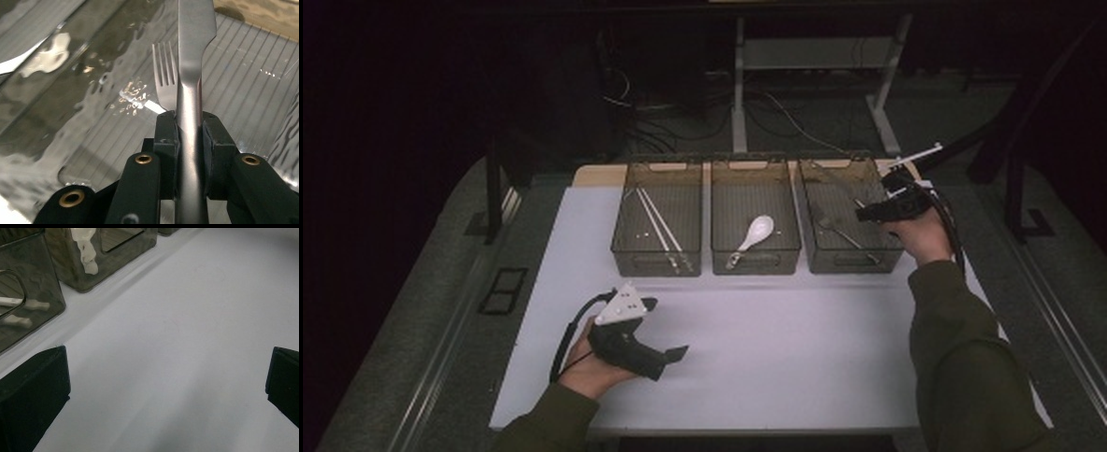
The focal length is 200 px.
What is the distance between the camera and the fork at column 165, row 70? Use mm. No need to be exact. Leave out the unit.
=> 209
ok so the point at column 32, row 71 and the point at column 264, row 15, which one is further away from the camera in this shot
=> point at column 264, row 15
What margin of depth does the point at column 121, row 92 have over the point at column 215, row 157? Use mm. No need to be exact. Leave out the unit.
=> 133
does the point at column 234, row 210 exceed 30 millimeters in distance from the camera
=> Yes.
Which is closest to the camera between the point at column 172, row 149 and the point at column 24, row 129?
=> point at column 172, row 149
